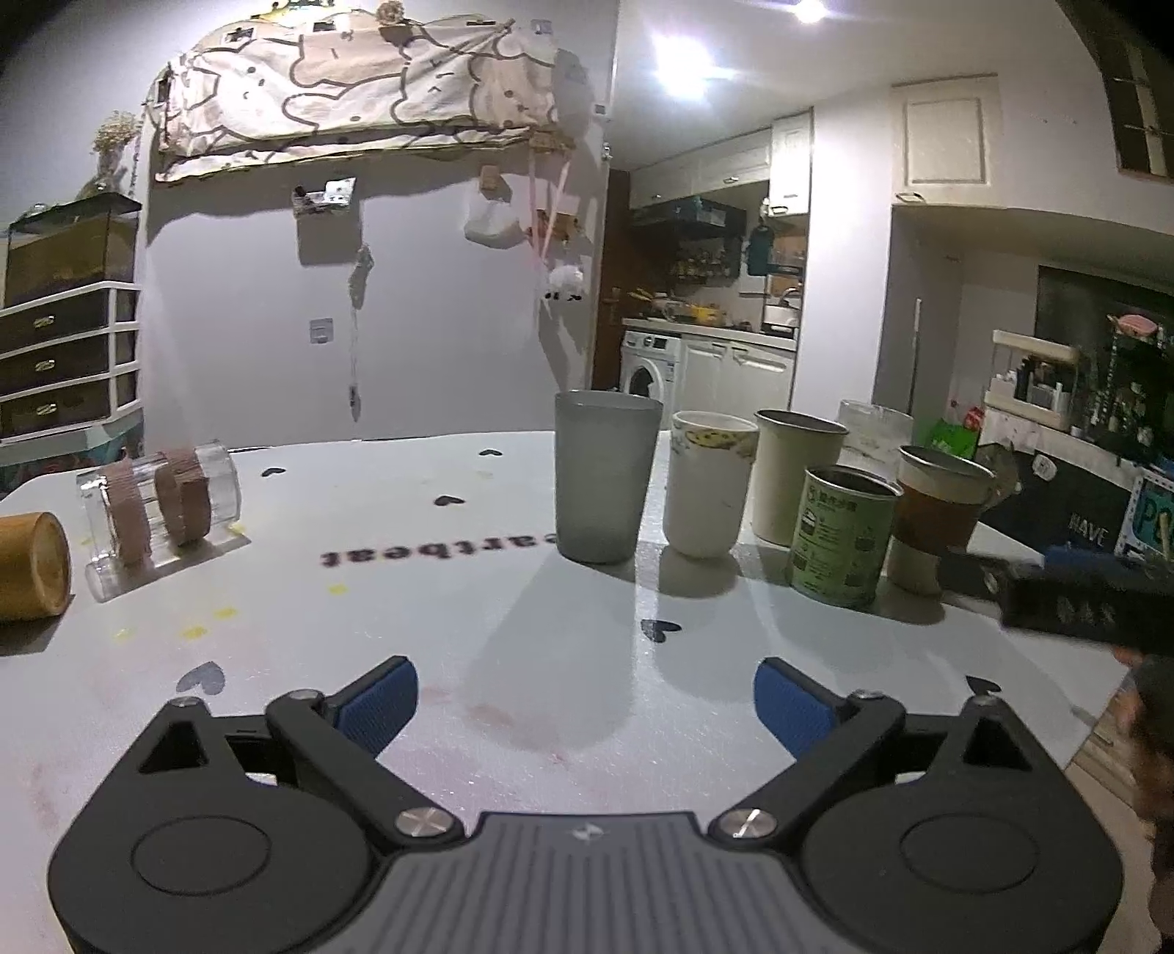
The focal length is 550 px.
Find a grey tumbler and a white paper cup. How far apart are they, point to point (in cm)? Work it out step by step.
Grey tumbler: at (605, 432), depth ≈ 34.8 cm
White paper cup: at (711, 459), depth ≈ 36.9 cm
Difference in the image plane ≈ 7.5 cm
Depth difference = 36.9 − 34.8 = 2.1 cm
Straight-line distance = √(difference in the image plane² + depth difference²) = √(7.5² + 2.1²) = 7.8 cm
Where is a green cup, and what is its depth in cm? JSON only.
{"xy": [845, 508], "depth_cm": 33.0}
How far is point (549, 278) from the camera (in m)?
1.222
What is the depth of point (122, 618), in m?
0.251
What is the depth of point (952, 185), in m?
1.166
